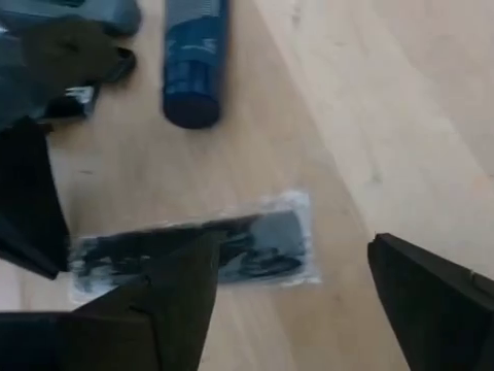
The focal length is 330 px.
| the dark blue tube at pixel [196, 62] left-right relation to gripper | left |
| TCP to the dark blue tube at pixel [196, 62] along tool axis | 7.2 centimetres |
